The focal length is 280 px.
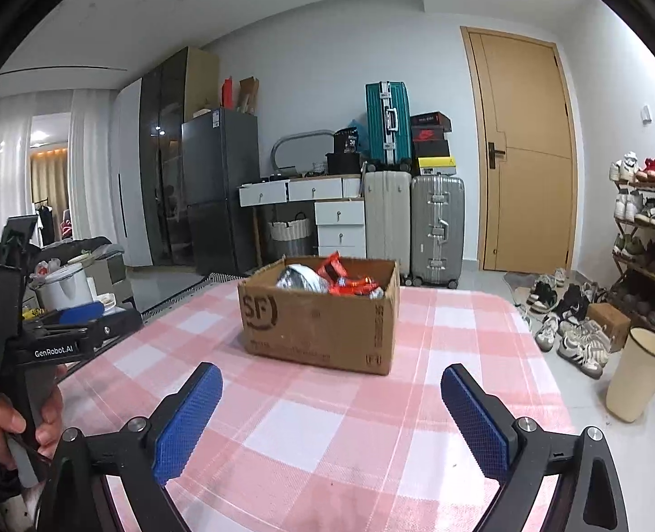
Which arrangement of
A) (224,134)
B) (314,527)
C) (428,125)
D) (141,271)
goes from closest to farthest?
(314,527), (428,125), (224,134), (141,271)

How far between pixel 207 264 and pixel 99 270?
153.0 cm

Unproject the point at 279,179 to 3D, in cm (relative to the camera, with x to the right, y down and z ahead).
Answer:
(-40.9, -74.6, 227.9)

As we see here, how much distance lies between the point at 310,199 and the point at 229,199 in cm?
79.5

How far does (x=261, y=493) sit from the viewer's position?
18.0 cm

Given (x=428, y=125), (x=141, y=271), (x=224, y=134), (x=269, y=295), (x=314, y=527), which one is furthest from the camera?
(x=141, y=271)

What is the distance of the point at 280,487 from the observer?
0.618 feet

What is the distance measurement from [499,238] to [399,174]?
3.907ft

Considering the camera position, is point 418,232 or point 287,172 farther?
point 287,172

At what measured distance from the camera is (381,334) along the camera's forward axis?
33.2 centimetres

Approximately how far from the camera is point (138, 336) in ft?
1.534

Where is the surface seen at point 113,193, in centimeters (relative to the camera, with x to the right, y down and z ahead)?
(-305.3, -112.9, 299.4)

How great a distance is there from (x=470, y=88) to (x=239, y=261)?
9.055 ft

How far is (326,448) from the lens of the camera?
0.764 ft

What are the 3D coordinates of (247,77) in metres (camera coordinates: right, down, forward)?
(-0.907, -2.176, 2.531)

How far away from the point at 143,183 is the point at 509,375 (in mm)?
3839

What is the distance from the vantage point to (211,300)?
647mm

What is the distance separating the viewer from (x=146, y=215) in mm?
2975

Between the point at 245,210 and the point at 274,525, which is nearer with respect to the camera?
the point at 274,525

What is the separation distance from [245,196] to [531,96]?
2903mm

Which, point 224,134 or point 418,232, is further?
point 224,134

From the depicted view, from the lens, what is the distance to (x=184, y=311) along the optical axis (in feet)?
1.925

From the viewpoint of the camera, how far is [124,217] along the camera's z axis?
3.082 m
